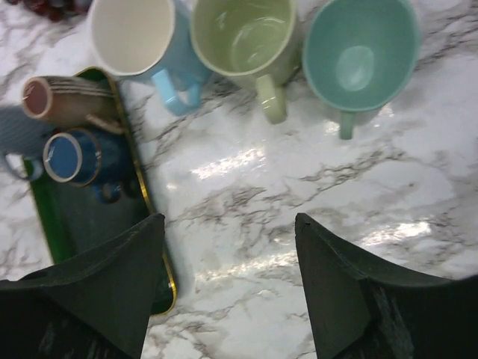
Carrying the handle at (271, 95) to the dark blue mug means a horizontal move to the left in the frame.
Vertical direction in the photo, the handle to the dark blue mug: down.
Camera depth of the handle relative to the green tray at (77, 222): closer.
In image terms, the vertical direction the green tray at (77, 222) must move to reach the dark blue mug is up.
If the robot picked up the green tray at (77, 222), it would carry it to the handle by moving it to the right in the frame.
